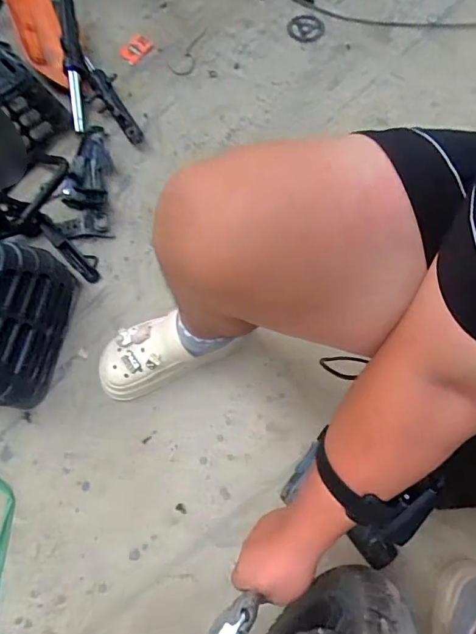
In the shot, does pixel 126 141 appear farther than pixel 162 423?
Yes

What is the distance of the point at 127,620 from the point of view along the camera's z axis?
2.279ft

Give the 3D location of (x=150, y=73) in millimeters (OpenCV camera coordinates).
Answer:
(-204, -569, 1040)

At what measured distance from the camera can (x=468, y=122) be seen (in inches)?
42.10

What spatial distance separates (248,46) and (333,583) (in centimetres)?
110.6

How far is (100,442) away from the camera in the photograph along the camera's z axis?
2.531 feet

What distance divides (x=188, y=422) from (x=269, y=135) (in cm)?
66.7

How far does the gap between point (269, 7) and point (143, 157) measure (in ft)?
1.812

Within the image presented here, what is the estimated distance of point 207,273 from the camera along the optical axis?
0.330 meters

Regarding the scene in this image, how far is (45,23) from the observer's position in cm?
102.1

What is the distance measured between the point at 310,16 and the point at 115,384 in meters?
1.021

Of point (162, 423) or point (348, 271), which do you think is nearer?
point (348, 271)

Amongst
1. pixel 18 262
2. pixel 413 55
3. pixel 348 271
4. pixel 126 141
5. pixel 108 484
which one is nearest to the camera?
pixel 348 271

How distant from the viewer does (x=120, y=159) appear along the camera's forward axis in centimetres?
93.6

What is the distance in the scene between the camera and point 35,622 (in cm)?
69.3

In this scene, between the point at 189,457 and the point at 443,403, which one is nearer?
the point at 443,403

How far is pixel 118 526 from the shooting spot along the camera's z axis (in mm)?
734

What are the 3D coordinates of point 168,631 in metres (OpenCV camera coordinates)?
(-0.107, 0.488, 0.690)

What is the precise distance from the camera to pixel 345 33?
1.090 metres

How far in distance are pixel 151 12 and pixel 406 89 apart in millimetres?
640

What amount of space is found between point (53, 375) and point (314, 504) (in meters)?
0.573

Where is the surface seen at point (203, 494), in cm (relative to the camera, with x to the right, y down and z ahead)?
(-5.9, 29.9, 74.8)

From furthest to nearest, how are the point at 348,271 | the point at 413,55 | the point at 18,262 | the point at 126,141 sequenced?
the point at 413,55 → the point at 126,141 → the point at 18,262 → the point at 348,271
